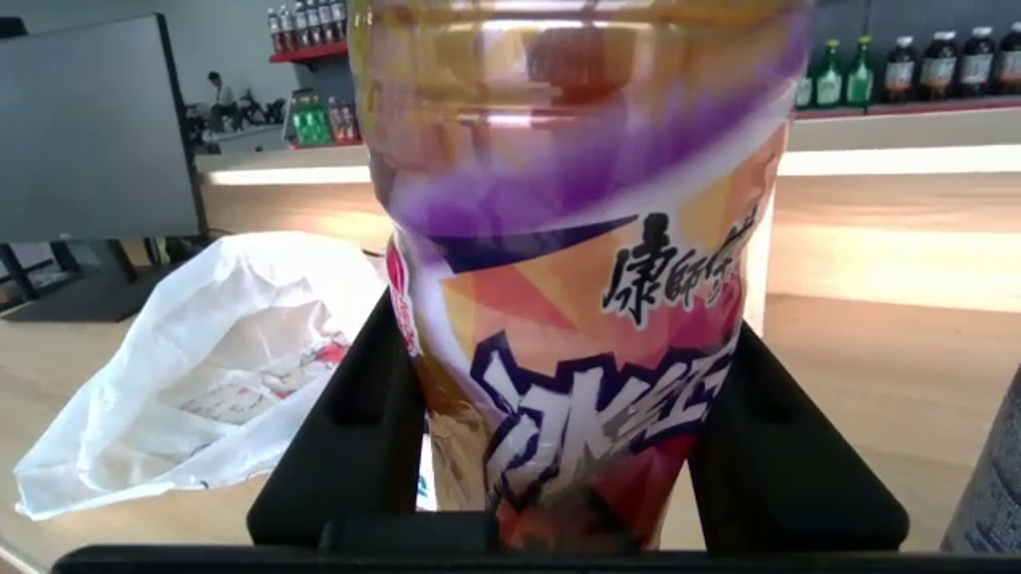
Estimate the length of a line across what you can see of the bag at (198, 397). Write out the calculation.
Actual size ≈ 31.0 cm
Edge pixels: (117, 502), (323, 238)
Size in pixels = sqrt((323 - 117)^2 + (502 - 238)^2) = 335 px
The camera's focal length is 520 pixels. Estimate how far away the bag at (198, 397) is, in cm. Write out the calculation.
Depth = focal length * actual size / size in pixels = 520 * 31.0 / 335 = 48.1 cm
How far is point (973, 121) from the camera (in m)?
0.433
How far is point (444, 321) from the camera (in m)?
0.075
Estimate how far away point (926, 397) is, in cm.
40.3
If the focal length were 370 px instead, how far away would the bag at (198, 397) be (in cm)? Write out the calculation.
Depth = focal length * actual size / size in pixels = 370 * 31.0 / 335 = 34.2 cm
